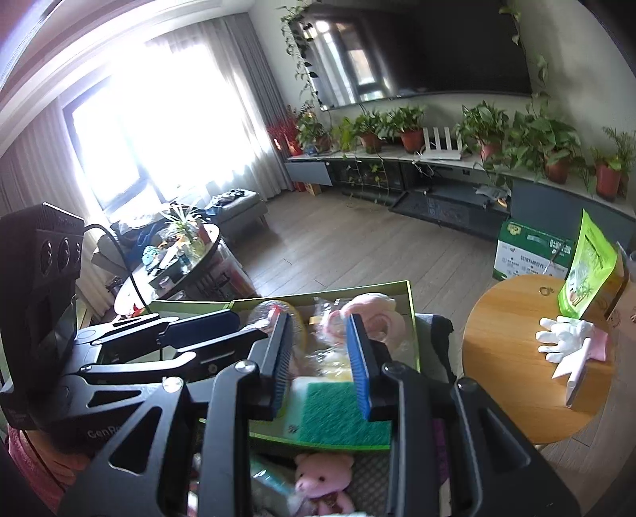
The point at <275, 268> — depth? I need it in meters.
roughly 1.57 metres
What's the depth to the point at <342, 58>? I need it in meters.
roughly 1.31 metres
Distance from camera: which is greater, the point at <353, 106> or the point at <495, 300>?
the point at <353, 106>
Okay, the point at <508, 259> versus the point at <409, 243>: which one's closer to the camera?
the point at <508, 259>
